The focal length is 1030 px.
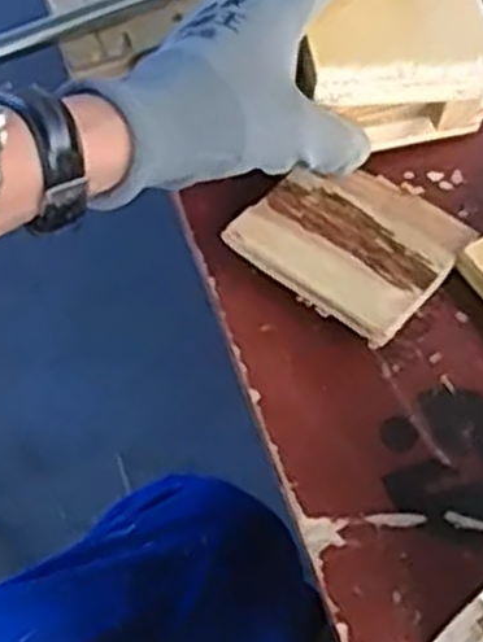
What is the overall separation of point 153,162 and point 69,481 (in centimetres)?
75.5

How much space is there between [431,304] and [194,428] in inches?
26.55

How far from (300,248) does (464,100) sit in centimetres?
10.7

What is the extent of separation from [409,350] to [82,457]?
71.6 cm

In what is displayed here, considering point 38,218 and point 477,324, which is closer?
point 38,218

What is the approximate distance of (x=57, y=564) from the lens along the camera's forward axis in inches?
22.75

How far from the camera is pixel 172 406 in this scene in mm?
1157

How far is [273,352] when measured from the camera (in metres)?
0.482

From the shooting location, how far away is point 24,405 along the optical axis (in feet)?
3.868

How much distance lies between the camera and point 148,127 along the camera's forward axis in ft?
1.383

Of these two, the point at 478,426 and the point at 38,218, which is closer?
the point at 38,218

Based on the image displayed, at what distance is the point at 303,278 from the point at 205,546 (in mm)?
191

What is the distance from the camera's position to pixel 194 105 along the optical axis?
1.420ft

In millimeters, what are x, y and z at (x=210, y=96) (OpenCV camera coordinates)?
(-13, -96, 436)

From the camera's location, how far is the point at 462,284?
19.72 inches

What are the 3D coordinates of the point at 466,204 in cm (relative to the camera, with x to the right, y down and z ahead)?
(11.3, -5.9, 52.6)

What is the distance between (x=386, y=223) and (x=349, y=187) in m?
0.029

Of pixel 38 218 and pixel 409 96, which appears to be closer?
pixel 38 218

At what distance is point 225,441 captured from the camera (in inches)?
44.58

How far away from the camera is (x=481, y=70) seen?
0.486m

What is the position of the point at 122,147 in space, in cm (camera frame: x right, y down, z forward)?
(-4.8, -7.1, 41.5)
